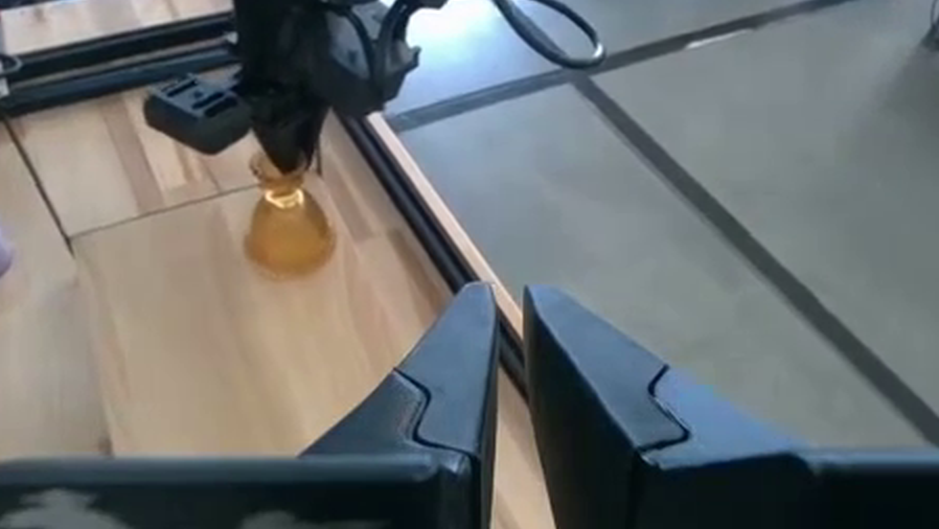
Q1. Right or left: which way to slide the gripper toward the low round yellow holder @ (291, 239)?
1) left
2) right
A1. 1)

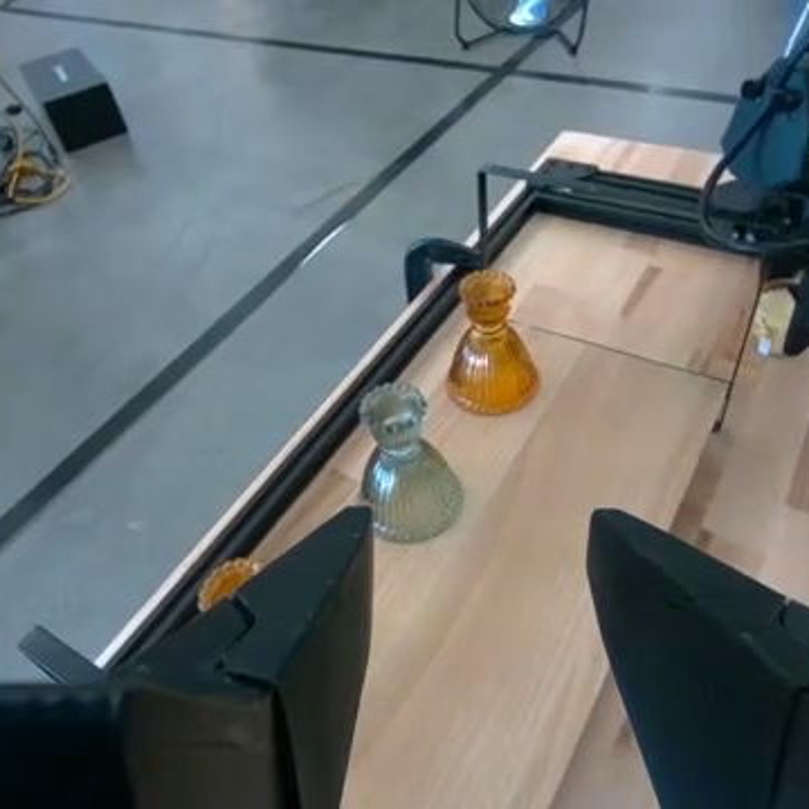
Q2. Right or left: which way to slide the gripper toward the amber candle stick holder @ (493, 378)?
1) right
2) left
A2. 1)

